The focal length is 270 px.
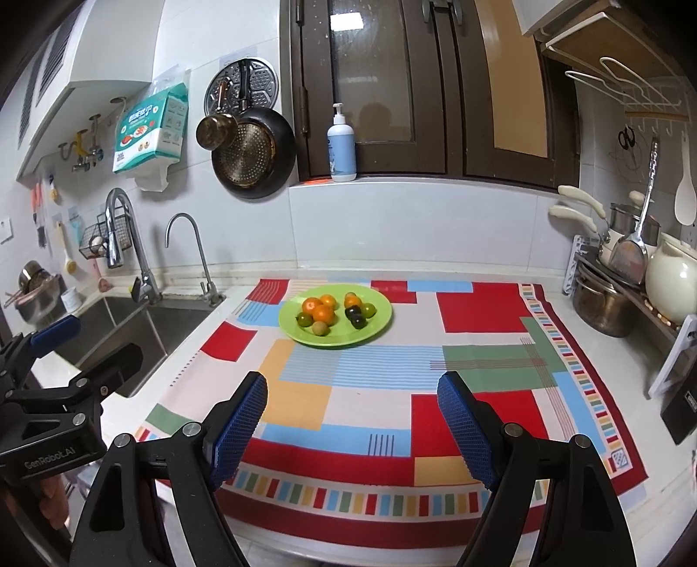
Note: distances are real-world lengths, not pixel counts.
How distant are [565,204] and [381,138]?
48.0cm

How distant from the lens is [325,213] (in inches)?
23.27

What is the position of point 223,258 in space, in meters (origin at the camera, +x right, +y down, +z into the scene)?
(-0.366, -0.116, 0.691)

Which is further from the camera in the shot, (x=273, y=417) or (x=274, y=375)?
(x=274, y=375)

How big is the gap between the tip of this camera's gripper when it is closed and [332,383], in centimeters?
26.2

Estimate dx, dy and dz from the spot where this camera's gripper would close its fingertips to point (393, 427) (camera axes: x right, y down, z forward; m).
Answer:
(0.049, 0.120, 0.172)

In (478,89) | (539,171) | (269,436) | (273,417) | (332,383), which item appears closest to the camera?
(269,436)

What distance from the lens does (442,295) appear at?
58.1cm

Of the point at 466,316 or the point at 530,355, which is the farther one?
the point at 466,316

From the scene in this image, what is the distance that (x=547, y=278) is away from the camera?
55.2cm

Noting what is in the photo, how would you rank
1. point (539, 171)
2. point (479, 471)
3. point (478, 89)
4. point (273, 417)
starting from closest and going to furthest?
point (479, 471) < point (273, 417) < point (478, 89) < point (539, 171)

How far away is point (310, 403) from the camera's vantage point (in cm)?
34.4

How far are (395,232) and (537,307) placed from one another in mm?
375

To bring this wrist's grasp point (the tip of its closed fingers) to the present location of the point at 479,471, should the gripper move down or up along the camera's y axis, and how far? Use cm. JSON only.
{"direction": "down", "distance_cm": 1.8}

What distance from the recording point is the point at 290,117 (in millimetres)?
518

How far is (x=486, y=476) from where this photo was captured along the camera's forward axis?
6.1 cm

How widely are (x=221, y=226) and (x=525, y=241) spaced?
30.64 inches

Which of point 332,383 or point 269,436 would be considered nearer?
point 269,436

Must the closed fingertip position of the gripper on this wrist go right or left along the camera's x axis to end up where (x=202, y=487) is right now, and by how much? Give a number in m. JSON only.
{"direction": "left", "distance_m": 0.040}

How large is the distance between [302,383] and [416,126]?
1.925 feet

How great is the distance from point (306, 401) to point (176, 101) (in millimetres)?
756

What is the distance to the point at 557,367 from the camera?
13.60 inches

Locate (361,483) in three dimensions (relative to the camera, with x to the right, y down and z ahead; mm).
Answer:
(9, 195, 237)

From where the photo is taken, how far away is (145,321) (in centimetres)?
60.7

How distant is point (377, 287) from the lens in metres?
0.61

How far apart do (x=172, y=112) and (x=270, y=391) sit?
690mm

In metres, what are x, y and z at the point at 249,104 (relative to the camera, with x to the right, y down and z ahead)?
(-0.236, -0.449, 0.463)
